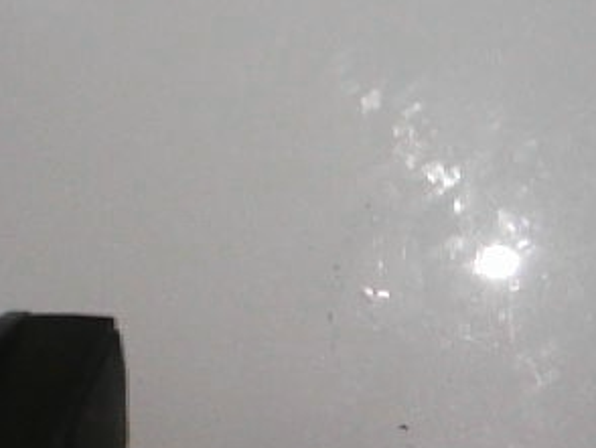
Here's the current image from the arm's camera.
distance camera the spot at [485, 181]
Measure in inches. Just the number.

15.2

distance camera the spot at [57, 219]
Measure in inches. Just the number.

17.4

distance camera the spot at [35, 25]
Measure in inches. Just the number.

20.4

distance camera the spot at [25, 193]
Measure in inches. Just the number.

18.0

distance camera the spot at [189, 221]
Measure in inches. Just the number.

16.5

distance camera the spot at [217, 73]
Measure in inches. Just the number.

18.2

